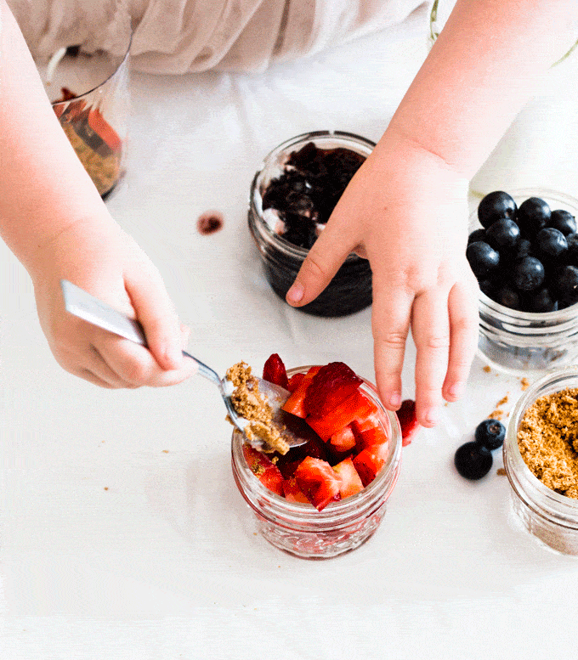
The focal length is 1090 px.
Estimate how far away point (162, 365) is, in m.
0.41
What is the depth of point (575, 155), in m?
0.57
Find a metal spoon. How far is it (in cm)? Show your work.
Pixel: (137, 335)
Opposite edges: (60, 284), (313, 437)
Apparent size = sqrt((313 - 60)**2 + (437 - 284)**2) = 296 px
Real size ~ 11.1 cm
Distance from the camera = focal length * real size / apparent size = 1090 * 11.1 / 296 = 40.9 cm
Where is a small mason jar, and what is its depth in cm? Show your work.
Pixel: (335, 516)
Opposite edges: (257, 527), (398, 470)
Apparent size = sqrt((398 - 257)**2 + (527 - 470)**2) = 152 px
Real size ~ 6.2 cm
Distance from the camera = focal length * real size / apparent size = 1090 * 6.2 / 152 = 44.5 cm
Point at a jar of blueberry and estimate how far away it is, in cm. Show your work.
Pixel: (306, 214)
Opposite edges: (303, 134), (316, 314)
Apparent size = sqrt((316 - 303)**2 + (314 - 134)**2) = 180 px
Real size ~ 8.5 cm
Distance from the camera = focal length * real size / apparent size = 1090 * 8.5 / 180 = 51.5 cm
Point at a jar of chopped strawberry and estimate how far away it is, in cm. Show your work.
Pixel: (325, 465)
Opposite edges: (299, 555), (347, 367)
Apparent size = sqrt((347 - 299)**2 + (555 - 367)**2) = 194 px
Real size ~ 7.9 cm
Distance from the camera = focal length * real size / apparent size = 1090 * 7.9 / 194 = 44.4 cm
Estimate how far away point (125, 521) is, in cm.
48.6
